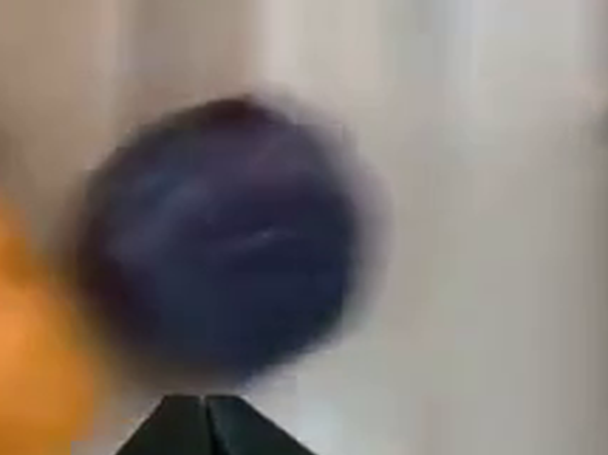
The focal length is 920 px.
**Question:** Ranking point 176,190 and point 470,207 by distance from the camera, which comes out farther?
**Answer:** Point 470,207.

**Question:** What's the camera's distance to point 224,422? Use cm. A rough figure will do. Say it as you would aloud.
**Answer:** Ten centimetres.

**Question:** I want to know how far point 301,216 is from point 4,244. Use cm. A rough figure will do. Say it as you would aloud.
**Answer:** Six centimetres.

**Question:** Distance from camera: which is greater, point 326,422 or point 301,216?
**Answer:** Point 326,422.

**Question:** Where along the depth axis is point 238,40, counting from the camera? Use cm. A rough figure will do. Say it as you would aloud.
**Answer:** Twenty-four centimetres.

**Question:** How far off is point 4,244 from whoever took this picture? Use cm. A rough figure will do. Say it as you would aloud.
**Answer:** Seventeen centimetres.

